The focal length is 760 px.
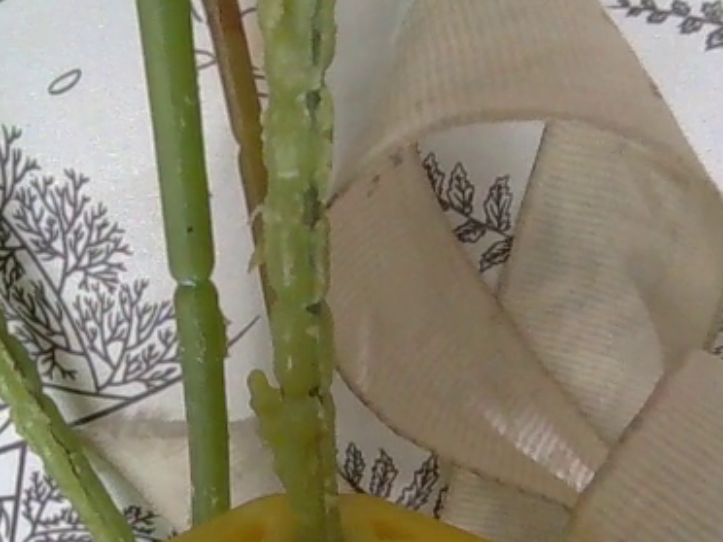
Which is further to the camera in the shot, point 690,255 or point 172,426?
point 172,426

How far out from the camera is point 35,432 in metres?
0.097

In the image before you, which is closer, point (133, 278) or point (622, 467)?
point (622, 467)

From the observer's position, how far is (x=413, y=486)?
102 millimetres

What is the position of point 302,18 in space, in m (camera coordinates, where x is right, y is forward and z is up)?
(-0.005, 0.060, 0.020)

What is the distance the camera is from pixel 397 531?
0.081 m

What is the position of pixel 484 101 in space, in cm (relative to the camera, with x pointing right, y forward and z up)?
(1.0, 6.3, 1.4)

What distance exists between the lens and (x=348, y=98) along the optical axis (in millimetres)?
86

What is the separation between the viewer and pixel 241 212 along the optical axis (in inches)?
3.61

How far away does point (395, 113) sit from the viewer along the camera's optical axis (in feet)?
0.223

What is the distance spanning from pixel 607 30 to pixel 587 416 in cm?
4.0

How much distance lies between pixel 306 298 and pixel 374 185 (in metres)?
0.019

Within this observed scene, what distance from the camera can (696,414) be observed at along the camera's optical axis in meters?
0.072

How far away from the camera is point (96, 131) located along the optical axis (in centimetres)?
8.9

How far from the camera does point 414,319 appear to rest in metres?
0.084

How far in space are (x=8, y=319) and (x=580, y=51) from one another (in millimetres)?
78

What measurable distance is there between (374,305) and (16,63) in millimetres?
51

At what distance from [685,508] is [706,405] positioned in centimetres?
1.1

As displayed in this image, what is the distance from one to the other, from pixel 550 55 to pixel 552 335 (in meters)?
0.034

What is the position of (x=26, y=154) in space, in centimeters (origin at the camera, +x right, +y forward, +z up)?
(-4.2, 9.1, 1.4)
